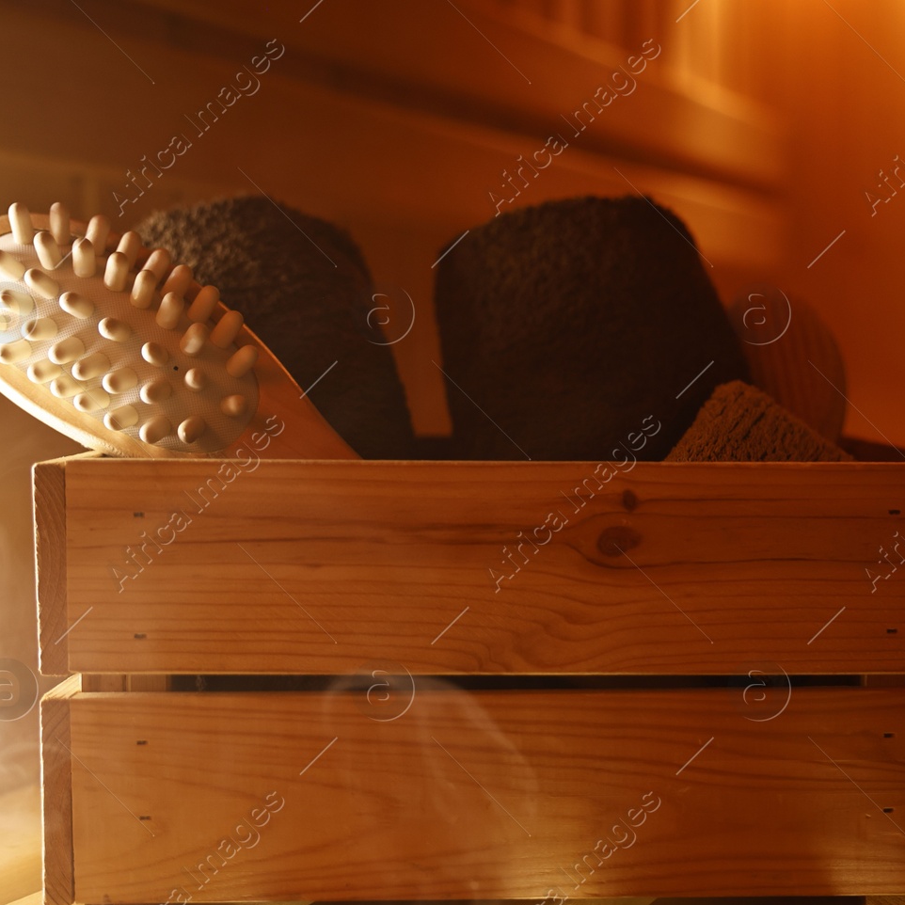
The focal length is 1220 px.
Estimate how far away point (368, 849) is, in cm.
39.0
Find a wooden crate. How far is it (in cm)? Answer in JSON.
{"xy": [516, 563], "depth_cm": 38.0}
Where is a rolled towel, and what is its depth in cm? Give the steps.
Location: (578, 330)
Endpoints: (442, 363), (716, 296)
Apparent size = sqrt((716 - 442)^2 + (363 - 296)^2) = 282 px
Real size: about 10.8 cm
Distance = focal length * real size / apparent size = 1220 * 10.8 / 282 = 46.7 cm
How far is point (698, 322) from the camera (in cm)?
47.5
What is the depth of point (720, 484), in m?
0.382
